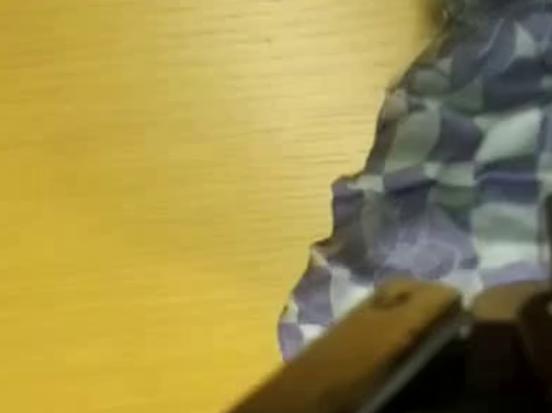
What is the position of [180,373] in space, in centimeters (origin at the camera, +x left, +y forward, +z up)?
(4.7, 57.5, -8.7)

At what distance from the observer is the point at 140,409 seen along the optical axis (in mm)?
592

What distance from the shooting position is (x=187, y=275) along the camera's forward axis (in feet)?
1.779

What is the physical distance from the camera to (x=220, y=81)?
0.486 m

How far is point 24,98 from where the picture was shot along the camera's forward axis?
0.505 metres

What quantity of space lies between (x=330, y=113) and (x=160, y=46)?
79mm

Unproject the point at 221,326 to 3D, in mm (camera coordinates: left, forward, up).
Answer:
(25, 556, -61)

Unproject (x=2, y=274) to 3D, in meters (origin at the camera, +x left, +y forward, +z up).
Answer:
(0.130, 0.558, -0.032)

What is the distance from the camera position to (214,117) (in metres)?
0.494

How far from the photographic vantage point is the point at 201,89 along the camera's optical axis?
489mm

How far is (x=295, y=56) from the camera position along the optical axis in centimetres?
47.3

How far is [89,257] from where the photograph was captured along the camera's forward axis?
1.788ft

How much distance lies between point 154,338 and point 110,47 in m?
0.159

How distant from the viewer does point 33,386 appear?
593 millimetres

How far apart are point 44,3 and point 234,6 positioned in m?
0.081
